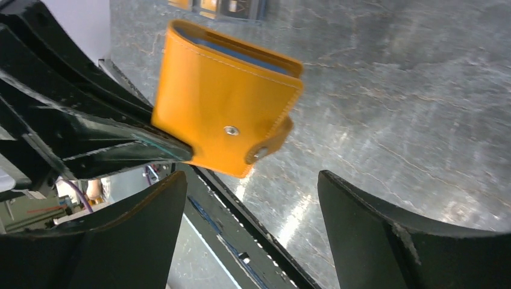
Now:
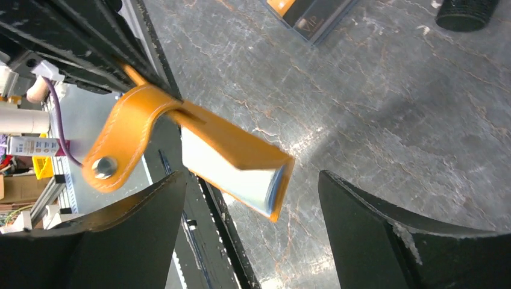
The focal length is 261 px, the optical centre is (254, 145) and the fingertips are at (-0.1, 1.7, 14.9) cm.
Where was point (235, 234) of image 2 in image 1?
[286, 252]
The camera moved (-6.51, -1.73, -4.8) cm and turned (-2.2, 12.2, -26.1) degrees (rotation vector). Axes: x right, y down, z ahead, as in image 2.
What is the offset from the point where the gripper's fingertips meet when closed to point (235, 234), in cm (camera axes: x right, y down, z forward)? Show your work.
In image 1: (286, 252)
Lens distortion: small
Corrected for the turn = (286, 252) rotated by (2.2, -12.2, 26.1) degrees = (184, 233)
Shift in x = 184 - 235 = -51 px
Pixels from centre = 184 - 254 = -70 px
Depth = (focal length * move right - pixels from centre * move ahead) / shift = (261 * (-6.51) - (-70) * (-4.8)) / (-51) = (-1699.11 - 336) / (-51) = -2035.11 / (-51) = 39.9 cm
Right of the camera = (x - centre x) * depth / focal length = (235 - 254) * 39.9 / 261 = -2.9 cm
Down from the camera = (y - centre y) * depth / focal length = (234 - 145) * 39.9 / 261 = 13.6 cm
From the fingertips = (right, down, depth) - fingertips = (-2.9, 13.6, 39.9) - (-0.1, 1.7, 14.9) = (-2.8, 11.9, 25.0) cm
Would the fingertips close on that exact spot? no
